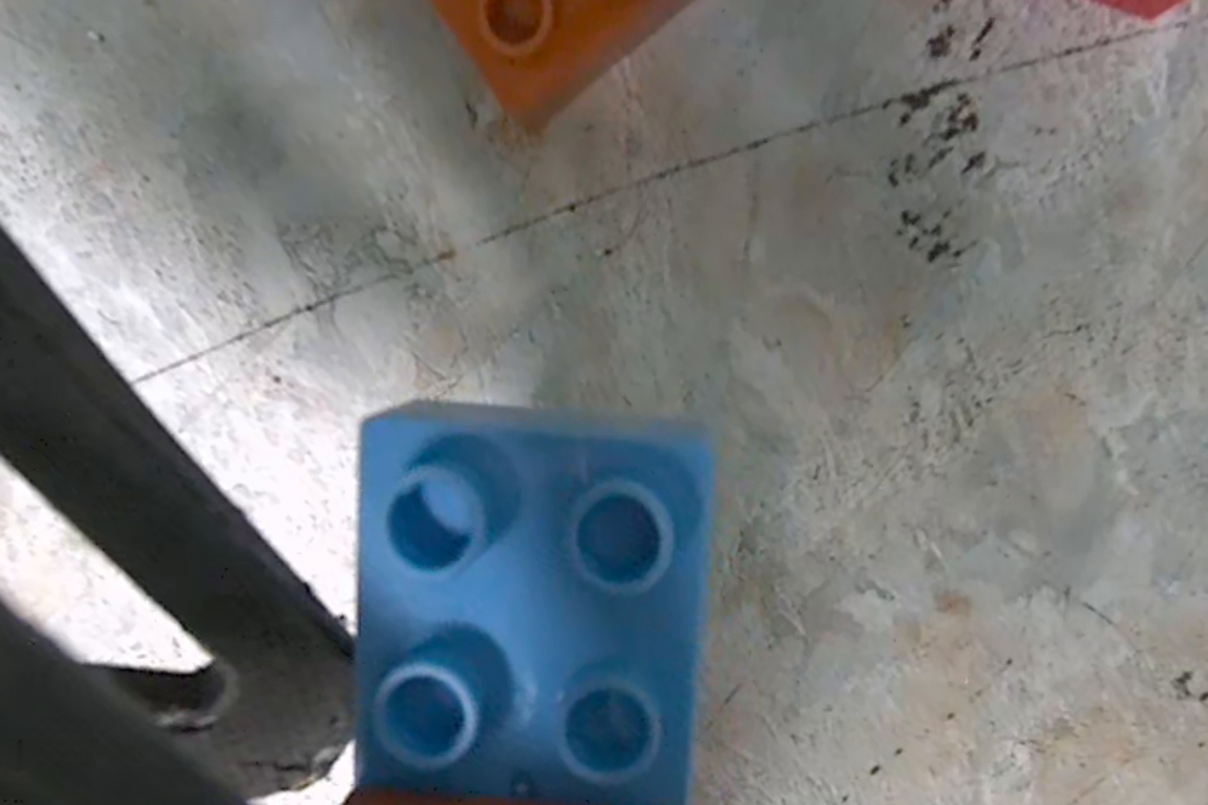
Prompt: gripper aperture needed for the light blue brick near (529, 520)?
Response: 3.0 cm

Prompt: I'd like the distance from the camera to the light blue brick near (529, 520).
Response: 10.1 cm

